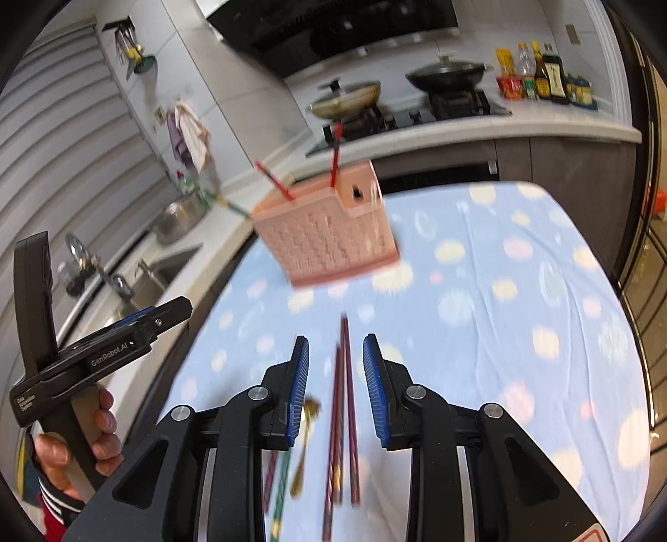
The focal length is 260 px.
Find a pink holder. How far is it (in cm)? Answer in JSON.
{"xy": [334, 234], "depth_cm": 34.7}
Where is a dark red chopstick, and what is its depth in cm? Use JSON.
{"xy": [355, 497], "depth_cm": 17.5}
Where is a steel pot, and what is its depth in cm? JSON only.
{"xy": [341, 102], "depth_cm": 77.4}
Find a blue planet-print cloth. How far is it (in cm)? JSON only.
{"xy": [499, 305], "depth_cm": 25.9}
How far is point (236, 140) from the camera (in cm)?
79.1
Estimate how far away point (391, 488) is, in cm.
17.3
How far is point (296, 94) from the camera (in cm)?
110.2
